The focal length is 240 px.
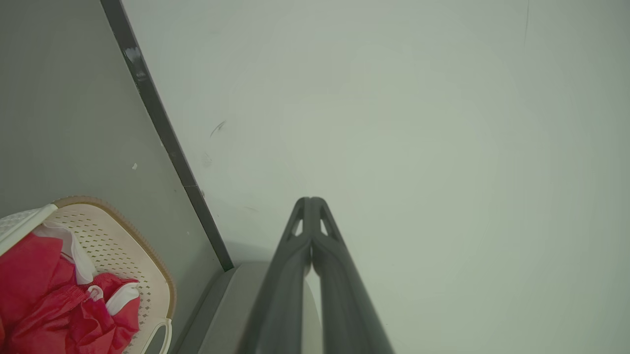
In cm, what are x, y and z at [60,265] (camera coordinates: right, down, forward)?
(-36.5, 13.7, 32.2)

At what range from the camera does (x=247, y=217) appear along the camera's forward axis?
715mm

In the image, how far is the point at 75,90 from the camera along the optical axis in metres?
0.409

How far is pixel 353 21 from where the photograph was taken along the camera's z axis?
0.443 meters

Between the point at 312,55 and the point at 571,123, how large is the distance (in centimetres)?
53.3

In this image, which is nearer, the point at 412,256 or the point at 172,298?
the point at 172,298

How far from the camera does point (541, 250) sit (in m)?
0.610

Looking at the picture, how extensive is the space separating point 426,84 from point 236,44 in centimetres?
39.1

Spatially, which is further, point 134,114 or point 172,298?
point 134,114

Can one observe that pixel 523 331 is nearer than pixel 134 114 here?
No

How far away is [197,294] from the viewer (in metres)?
0.693

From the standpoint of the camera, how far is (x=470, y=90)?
0.462m

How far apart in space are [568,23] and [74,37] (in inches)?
34.14

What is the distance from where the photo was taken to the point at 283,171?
62.2 centimetres

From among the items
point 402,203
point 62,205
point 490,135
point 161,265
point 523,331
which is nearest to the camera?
point 62,205

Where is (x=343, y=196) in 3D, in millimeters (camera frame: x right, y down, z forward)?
(76, 71, 637)

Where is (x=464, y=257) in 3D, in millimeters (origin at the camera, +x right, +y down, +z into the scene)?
(423, 247, 667)

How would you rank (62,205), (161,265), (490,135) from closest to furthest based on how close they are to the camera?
1. (62,205)
2. (161,265)
3. (490,135)

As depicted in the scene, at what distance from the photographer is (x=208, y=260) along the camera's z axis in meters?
0.761

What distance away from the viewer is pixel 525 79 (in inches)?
17.02

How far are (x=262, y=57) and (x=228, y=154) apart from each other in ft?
0.839

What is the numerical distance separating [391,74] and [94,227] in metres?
0.569

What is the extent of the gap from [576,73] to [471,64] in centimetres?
18.7
